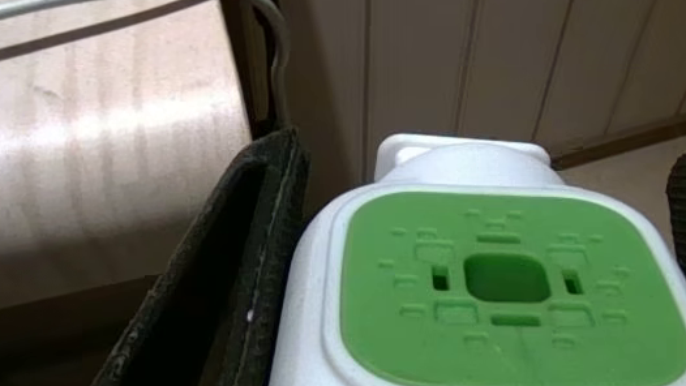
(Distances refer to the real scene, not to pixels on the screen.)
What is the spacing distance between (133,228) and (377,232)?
0.244 metres

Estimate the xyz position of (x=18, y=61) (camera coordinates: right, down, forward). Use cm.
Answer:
(-12.2, -5.0, 33.1)

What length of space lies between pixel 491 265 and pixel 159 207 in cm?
24.4

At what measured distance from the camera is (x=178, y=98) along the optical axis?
322 millimetres

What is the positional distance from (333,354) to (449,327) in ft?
0.038

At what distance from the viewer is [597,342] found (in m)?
0.079

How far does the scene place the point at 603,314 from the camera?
8.2 centimetres

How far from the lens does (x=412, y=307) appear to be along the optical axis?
0.269 feet

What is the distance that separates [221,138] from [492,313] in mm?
245

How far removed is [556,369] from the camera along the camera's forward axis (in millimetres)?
76

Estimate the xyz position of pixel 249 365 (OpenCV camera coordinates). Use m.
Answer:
(-0.009, 0.018, 0.087)

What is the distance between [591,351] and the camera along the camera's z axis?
78 millimetres

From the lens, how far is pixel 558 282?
0.280 feet

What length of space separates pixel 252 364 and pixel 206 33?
0.269 m

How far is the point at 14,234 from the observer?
0.311 m

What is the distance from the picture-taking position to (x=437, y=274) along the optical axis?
0.088 m

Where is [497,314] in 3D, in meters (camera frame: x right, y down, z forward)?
(0.015, 0.012, 0.081)
